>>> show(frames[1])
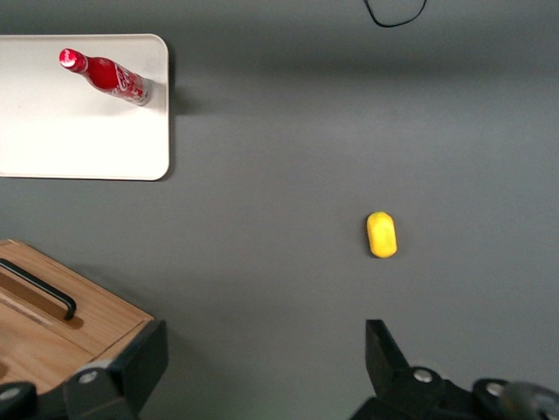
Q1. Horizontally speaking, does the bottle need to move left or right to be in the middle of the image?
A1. Right.

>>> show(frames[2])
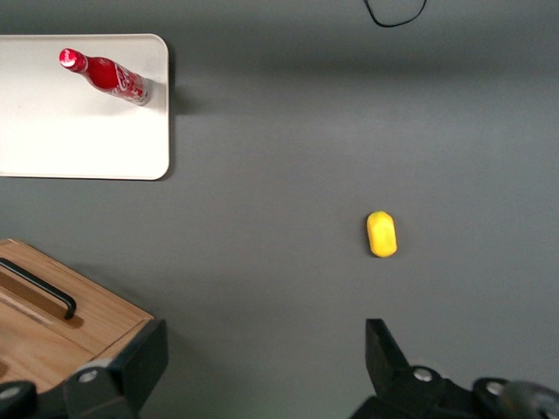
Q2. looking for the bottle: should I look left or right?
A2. Left.

